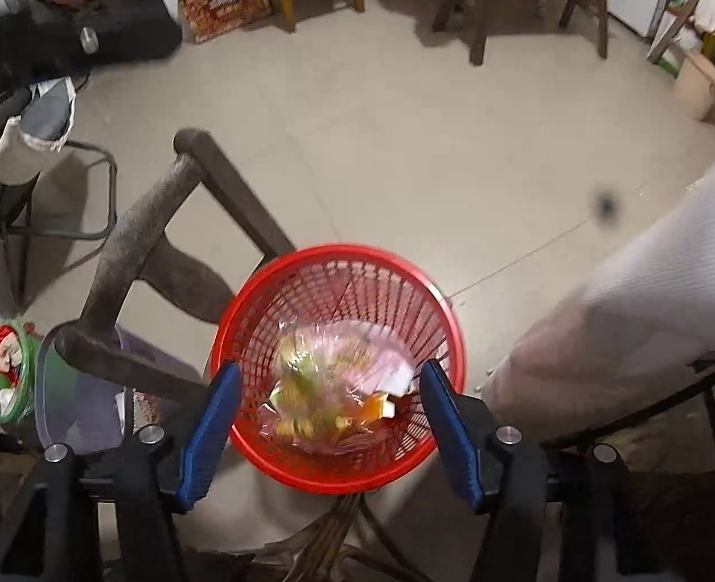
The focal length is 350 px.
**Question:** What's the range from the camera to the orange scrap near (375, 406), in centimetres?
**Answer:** approx. 33.0 cm

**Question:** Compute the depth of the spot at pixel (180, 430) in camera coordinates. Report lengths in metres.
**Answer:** approx. 0.080 m

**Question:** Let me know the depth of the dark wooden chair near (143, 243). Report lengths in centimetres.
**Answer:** approx. 26.5 cm

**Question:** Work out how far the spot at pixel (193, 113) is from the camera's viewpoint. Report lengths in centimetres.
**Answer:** approx. 105.0 cm

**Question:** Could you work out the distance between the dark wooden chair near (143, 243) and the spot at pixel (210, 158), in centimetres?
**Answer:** approx. 10.4 cm

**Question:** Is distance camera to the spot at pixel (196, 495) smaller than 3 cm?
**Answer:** no

